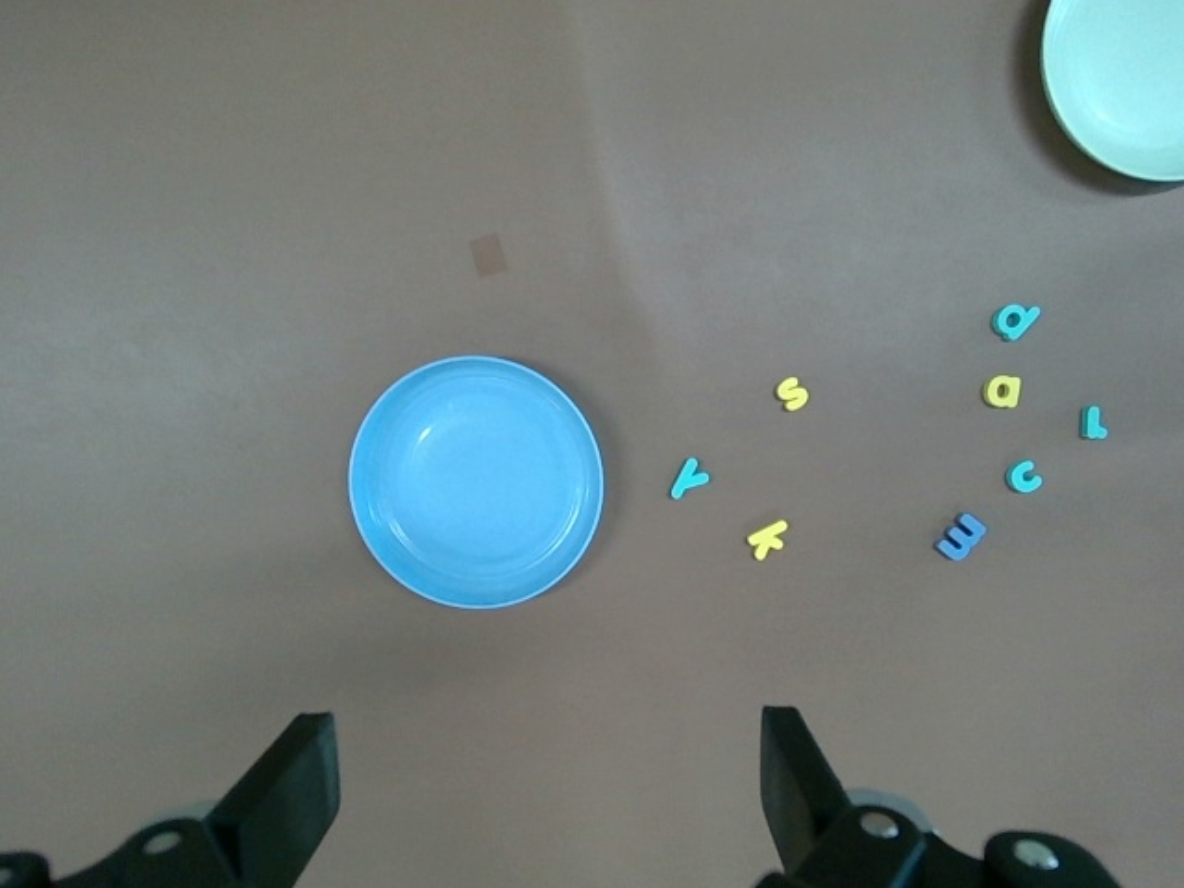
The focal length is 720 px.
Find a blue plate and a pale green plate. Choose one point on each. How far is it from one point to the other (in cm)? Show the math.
Blue plate: pixel (476, 481), depth ≈ 57.4 cm
Pale green plate: pixel (1118, 84), depth ≈ 53.4 cm
Gap in the image plane ≈ 57.2 cm
Depth gap = 57.4 − 53.4 = 4.0 cm
Straight-line distance = √(gap in the image plane² + depth gap²) = √(57.2² + 4.0²) = 57.3 cm
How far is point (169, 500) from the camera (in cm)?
58.3
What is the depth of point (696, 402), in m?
0.57
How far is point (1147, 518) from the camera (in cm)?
57.9
